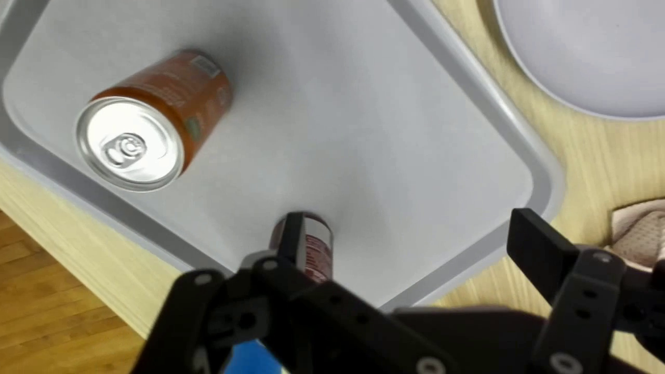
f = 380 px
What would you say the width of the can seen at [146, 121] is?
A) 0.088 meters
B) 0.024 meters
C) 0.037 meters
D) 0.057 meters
D

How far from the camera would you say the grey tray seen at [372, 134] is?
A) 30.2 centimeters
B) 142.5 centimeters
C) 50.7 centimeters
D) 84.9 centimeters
A

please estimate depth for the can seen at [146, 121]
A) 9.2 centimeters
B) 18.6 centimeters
B

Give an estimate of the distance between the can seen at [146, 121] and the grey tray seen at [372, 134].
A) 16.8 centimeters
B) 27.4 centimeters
A

